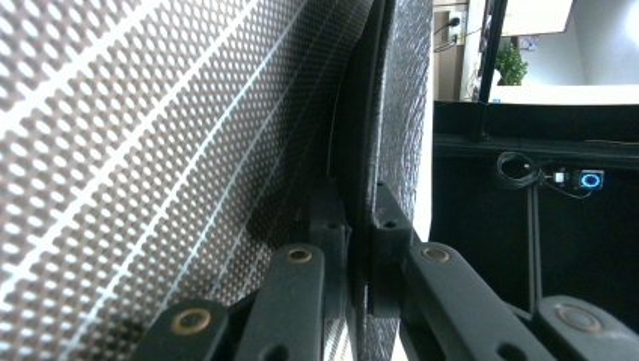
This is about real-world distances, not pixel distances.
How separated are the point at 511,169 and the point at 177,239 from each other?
61.58 inches

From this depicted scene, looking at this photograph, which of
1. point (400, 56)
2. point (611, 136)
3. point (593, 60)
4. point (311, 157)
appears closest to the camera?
point (311, 157)

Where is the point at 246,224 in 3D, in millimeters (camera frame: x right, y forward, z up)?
(-19, 87, -12)

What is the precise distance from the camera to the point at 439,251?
0.070 m

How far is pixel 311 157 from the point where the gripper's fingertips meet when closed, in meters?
0.022

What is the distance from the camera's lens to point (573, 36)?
2629mm

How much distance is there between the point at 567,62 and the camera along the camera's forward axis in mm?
2600

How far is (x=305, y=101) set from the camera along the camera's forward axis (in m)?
0.095

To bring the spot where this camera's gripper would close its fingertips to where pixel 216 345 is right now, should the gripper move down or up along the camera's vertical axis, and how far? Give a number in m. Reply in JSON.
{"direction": "down", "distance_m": 0.017}

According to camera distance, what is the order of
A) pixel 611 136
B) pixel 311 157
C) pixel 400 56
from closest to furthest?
pixel 311 157, pixel 400 56, pixel 611 136

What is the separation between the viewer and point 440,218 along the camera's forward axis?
55.70 inches

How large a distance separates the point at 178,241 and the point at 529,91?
8.488ft

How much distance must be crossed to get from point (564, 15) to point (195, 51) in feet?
6.715

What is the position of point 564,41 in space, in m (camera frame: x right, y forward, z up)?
(1.998, 2.647, 1.141)

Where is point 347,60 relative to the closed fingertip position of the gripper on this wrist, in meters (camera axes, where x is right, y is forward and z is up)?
(0.001, 0.016, 0.055)

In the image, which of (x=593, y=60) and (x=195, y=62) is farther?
(x=593, y=60)

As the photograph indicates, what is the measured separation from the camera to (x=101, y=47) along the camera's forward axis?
0.046 meters

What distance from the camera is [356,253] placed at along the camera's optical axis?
0.082 m

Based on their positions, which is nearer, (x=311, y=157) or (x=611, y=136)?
(x=311, y=157)

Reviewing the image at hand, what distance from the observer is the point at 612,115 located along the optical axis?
1.244 m

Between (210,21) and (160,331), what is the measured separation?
2.23 inches

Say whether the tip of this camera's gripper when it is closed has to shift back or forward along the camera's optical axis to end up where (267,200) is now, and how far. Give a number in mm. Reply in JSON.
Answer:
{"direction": "back", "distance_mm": 18}

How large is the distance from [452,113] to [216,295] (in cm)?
156.6

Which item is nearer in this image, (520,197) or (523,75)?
(520,197)

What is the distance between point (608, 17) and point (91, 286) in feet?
12.017

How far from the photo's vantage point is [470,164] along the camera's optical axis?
1445mm

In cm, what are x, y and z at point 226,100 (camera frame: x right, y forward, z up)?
(-2.0, 7.2, 1.8)
